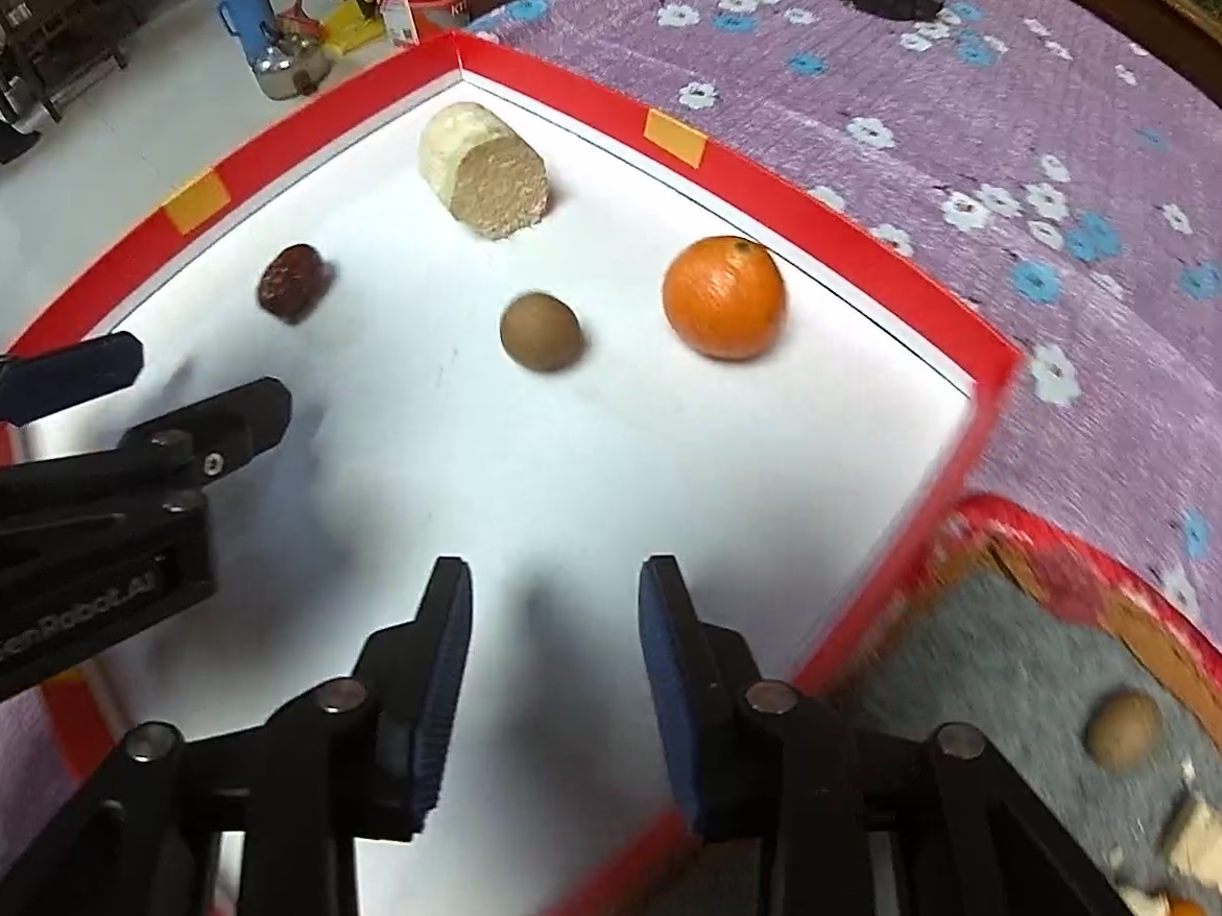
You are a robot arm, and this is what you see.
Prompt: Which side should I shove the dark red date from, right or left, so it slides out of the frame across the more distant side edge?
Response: left

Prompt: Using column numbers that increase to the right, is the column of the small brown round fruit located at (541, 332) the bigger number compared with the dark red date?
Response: yes

